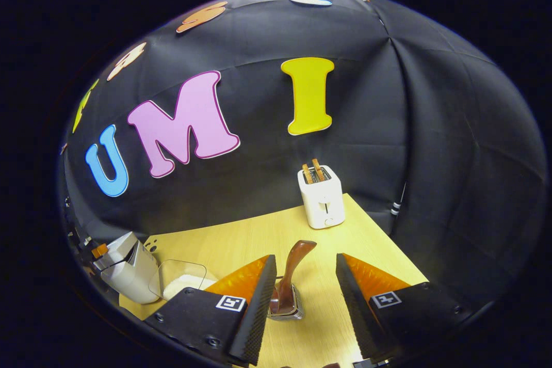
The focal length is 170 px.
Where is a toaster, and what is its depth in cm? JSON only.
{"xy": [322, 197], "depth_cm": 44.8}
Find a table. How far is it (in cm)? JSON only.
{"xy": [256, 239], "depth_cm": 52.4}
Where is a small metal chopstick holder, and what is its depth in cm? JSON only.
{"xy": [286, 308], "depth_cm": 19.8}
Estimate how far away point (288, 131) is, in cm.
49.4
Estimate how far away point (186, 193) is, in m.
0.51
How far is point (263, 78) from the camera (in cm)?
37.1
